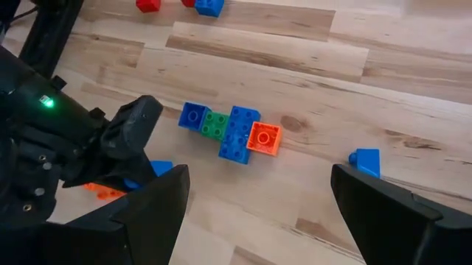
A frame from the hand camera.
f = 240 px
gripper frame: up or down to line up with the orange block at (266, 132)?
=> Down.
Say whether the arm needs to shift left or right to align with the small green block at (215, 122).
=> Left.
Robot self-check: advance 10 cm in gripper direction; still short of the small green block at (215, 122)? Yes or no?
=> Yes.
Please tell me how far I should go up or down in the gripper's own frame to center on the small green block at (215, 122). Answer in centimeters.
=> Down: 3.6 cm.
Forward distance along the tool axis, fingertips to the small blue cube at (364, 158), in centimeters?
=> 11.0 cm.
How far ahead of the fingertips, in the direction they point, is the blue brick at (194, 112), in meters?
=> 0.199 m.
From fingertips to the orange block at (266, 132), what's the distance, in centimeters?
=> 16.7 cm.
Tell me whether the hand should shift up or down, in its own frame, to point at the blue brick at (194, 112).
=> Down.
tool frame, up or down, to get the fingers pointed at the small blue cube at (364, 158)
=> Down.
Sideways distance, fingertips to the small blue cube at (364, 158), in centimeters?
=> Right: 10.8 cm.
